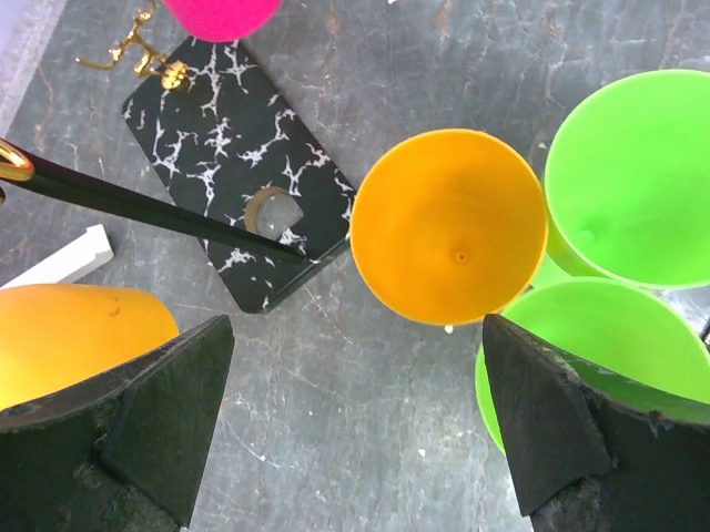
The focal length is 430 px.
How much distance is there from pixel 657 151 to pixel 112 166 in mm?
475

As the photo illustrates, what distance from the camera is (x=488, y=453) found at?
320 millimetres

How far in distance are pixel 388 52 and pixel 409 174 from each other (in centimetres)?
21.5

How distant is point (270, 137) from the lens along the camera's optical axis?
1.237ft

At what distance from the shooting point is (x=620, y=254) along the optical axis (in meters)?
0.23

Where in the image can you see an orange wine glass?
[450, 228]

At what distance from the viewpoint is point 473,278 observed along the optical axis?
0.26 metres

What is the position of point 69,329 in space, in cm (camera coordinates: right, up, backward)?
(-13.2, -2.9, -19.3)

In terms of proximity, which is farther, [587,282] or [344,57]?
[344,57]

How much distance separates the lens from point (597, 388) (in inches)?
3.22

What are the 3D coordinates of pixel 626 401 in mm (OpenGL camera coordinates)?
(46, -24, -74)

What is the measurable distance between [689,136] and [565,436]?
16.5 cm

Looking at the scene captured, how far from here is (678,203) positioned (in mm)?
205

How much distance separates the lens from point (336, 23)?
391 mm

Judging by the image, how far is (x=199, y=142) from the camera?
0.40 metres

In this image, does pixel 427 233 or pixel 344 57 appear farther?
pixel 344 57

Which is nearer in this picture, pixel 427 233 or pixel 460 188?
pixel 460 188

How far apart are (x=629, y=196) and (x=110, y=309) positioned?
276 mm
